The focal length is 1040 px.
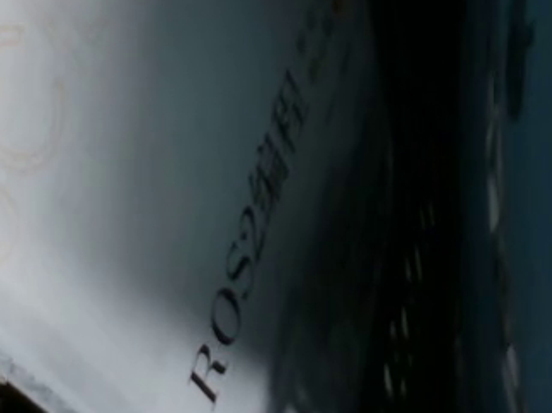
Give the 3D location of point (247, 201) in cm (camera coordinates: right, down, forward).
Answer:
(-0.7, -0.1, 27.3)

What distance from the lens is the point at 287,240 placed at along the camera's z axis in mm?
298

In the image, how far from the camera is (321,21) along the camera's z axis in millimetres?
314

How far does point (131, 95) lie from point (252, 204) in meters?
0.066

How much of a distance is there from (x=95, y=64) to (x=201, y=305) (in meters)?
0.071

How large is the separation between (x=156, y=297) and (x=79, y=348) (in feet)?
0.097

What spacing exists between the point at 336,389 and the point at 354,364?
1.7 cm

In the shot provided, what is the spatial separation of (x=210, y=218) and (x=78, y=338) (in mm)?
58

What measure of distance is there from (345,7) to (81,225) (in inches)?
6.14

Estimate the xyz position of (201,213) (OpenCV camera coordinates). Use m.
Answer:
(-0.018, 0.002, 0.250)

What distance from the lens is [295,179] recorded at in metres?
0.301

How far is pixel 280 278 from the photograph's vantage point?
29.4cm

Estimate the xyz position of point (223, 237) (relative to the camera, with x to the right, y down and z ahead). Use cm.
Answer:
(-1.3, 0.8, 26.1)

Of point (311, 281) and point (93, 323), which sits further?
point (311, 281)

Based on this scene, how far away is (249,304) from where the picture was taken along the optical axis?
27.7 cm

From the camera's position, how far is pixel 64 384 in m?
0.204

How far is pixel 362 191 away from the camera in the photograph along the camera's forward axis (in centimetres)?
35.5

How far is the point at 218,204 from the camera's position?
0.258 meters

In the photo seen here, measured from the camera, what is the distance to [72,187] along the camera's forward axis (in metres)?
0.201
